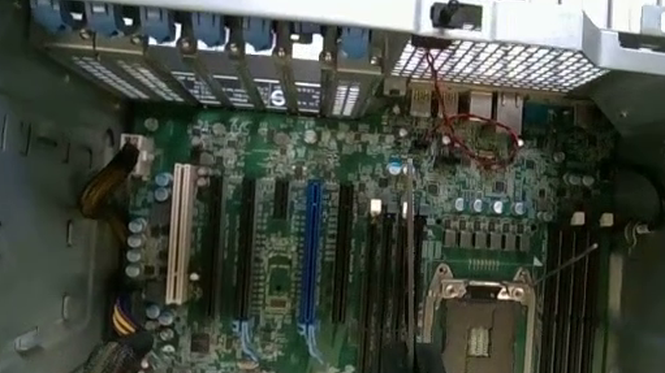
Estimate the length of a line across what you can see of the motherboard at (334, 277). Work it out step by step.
Physical size ≈ 27.7 cm
Endpoints: (125, 278), (544, 276)
Size in pixels = √((544 − 125)² + (278 − 276)²) = 419 px
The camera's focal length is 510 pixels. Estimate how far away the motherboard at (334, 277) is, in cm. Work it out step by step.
Distance = focal length × physical size ÷ size in pixels = 510 × 27.7 ÷ 419 = 33.7 cm
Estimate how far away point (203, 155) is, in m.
0.327
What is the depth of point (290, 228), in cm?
33.6
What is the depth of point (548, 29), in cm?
19.5
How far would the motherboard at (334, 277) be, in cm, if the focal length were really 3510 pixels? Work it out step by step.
Distance = focal length × physical size ÷ size in pixels = 3510 × 27.7 ÷ 419 = 232.0 cm
